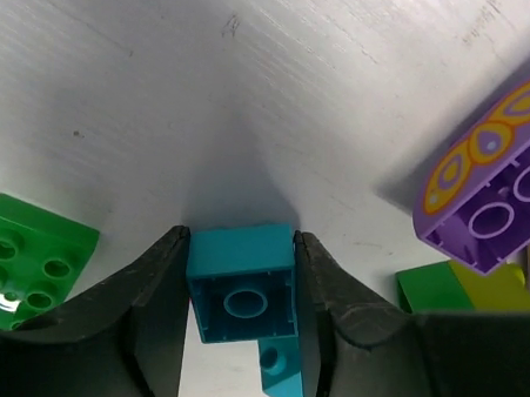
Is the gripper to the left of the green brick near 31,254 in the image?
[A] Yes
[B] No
B
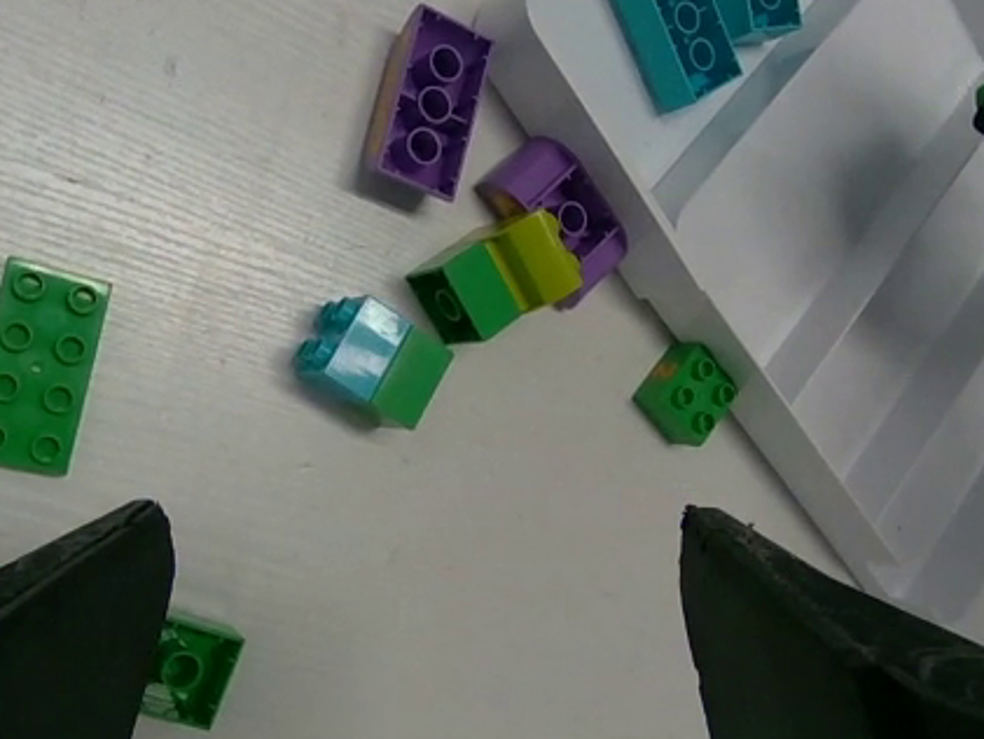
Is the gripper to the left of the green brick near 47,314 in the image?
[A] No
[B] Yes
A
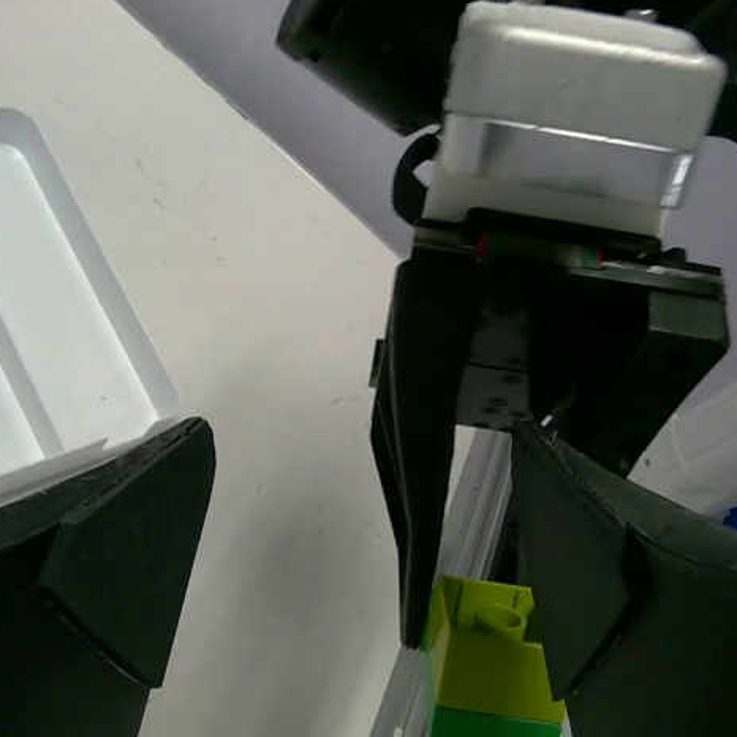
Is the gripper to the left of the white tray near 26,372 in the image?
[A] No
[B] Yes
A
